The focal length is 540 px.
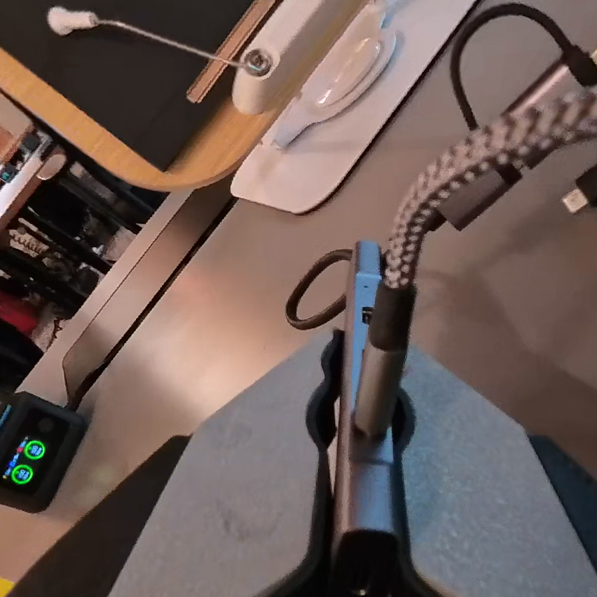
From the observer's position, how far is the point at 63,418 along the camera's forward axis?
40.7cm

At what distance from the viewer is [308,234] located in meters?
0.35

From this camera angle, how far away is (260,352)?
30.8cm

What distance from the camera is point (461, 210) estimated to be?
0.506 feet

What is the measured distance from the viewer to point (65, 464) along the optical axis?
40.0cm

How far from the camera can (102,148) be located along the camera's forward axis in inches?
11.01

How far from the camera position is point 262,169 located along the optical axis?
0.46 metres
